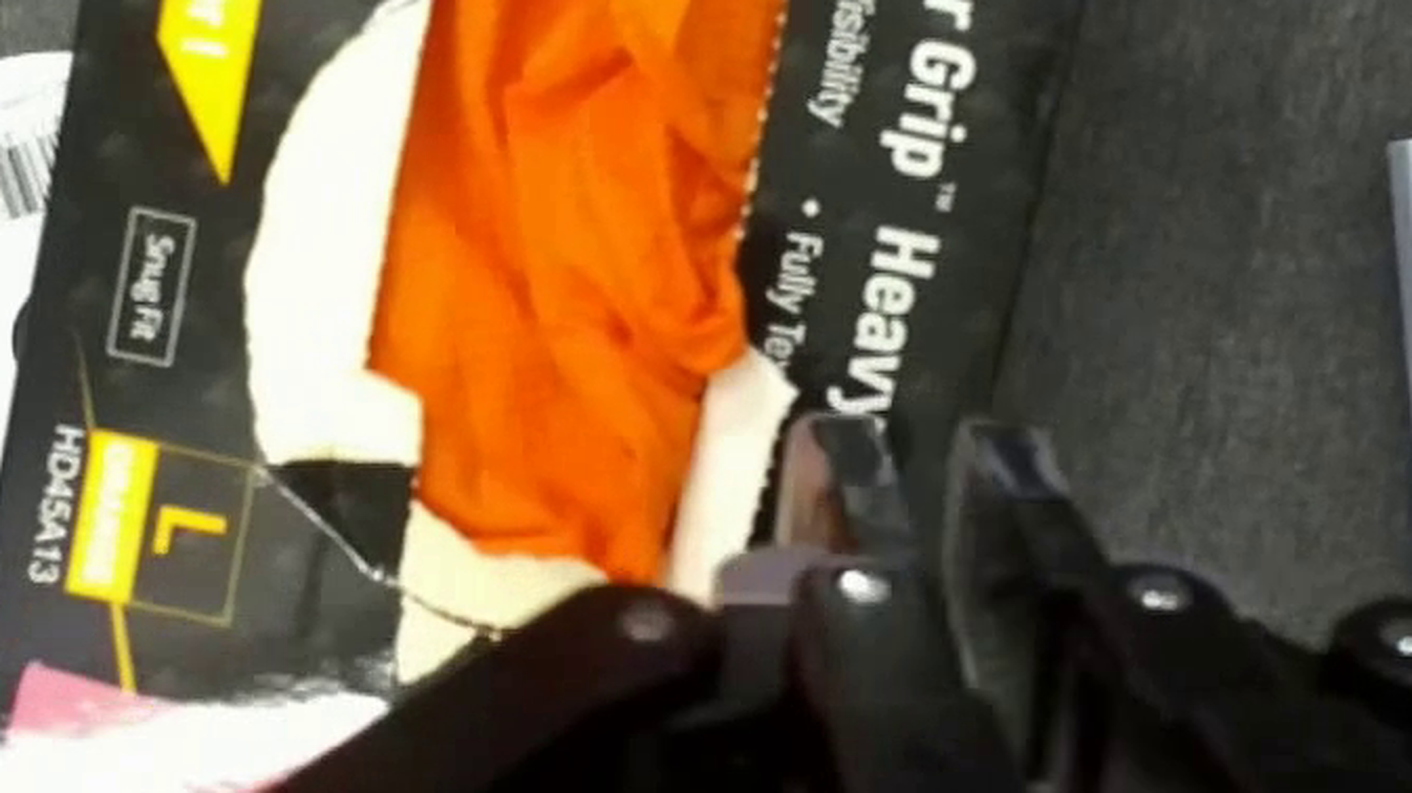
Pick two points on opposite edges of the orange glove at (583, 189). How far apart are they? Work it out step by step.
True size ≈ 4.1 cm
Edge pixels: (402, 159), (742, 216)
Apparent size = √((742 - 402)² + (216 - 159)²) = 345 px
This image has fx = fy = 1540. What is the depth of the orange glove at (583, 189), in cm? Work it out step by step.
Distance from the camera = focal length × true size / apparent size = 1540 × 4.1 / 345 = 18.3 cm
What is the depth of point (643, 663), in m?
0.114
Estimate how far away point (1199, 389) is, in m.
0.257
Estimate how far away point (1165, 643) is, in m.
0.121
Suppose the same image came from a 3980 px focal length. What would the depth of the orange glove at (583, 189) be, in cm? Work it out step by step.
Distance from the camera = focal length × true size / apparent size = 3980 × 4.1 / 345 = 47.3 cm
